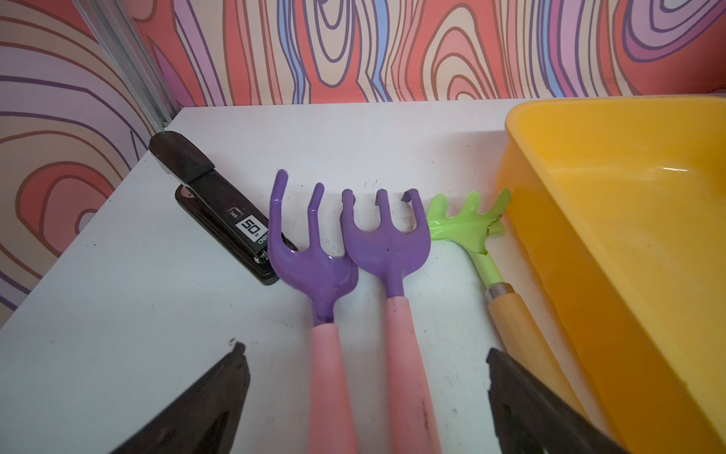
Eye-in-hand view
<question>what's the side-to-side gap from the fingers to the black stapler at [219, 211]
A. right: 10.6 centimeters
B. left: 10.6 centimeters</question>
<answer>B</answer>
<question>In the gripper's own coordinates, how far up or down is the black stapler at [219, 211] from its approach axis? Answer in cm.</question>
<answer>up: 1.1 centimeters</answer>
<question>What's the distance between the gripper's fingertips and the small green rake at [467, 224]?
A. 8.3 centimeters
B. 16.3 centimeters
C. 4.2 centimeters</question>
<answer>B</answer>
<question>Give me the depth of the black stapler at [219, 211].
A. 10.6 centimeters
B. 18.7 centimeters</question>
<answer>B</answer>
